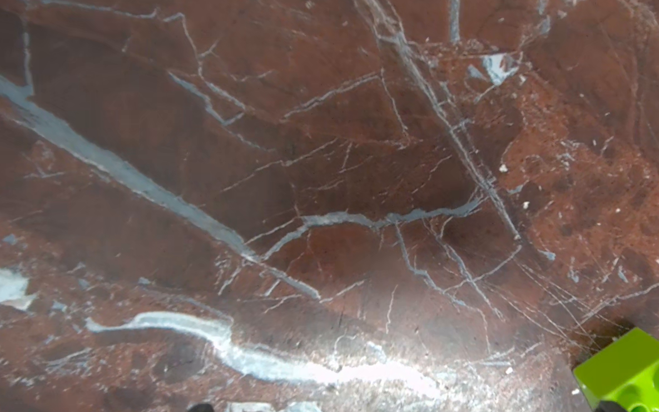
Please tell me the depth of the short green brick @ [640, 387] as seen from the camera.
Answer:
4.5 inches.
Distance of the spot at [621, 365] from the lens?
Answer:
Depth: 4.8 inches.
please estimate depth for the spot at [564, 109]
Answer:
4.8 inches or so.
